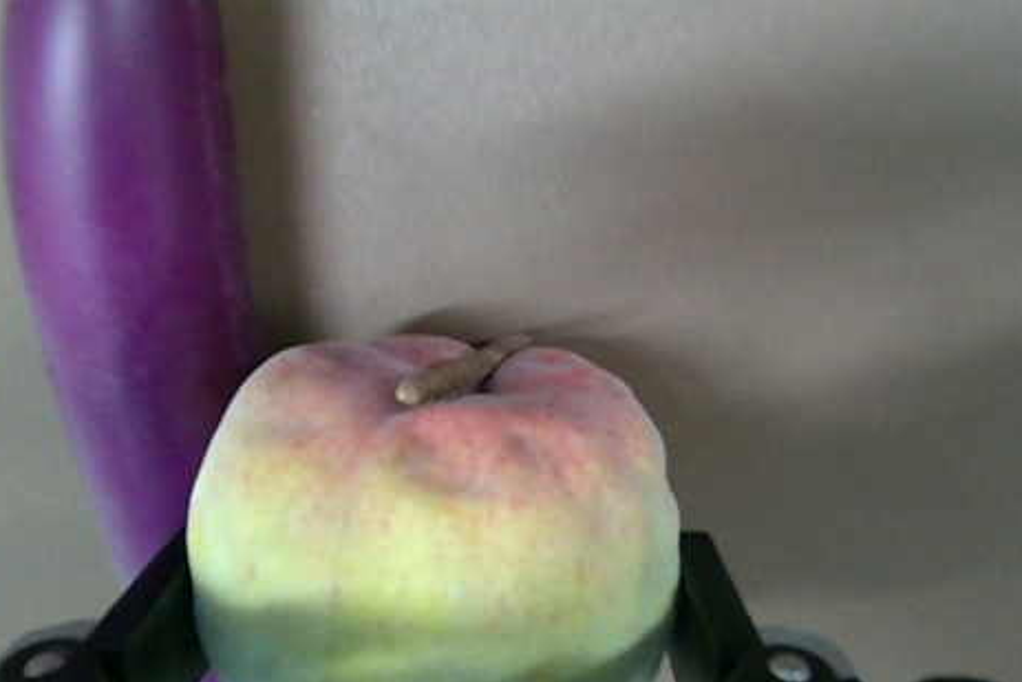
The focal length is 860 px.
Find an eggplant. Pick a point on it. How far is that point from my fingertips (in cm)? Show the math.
Where the fingertips would meet: pixel (450, 559), depth ≈ 16.4 cm
Eggplant: pixel (115, 102), depth ≈ 14.0 cm
Forward = object depth - fingertip depth = 14.0 - 16.4 = -2.4 cm
Right of the fingertips ≈ -5.3 cm
Down from the fingertips ≈ -8.4 cm
Total distance = sqrt(forward^2 + right^2 + down^2) = sqrt((-2.4)^2 + (-5.3)^2 + (-8.4)^2) = 10.2 cm
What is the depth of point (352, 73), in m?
0.168
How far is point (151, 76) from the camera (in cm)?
14.1
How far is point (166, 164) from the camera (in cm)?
14.4
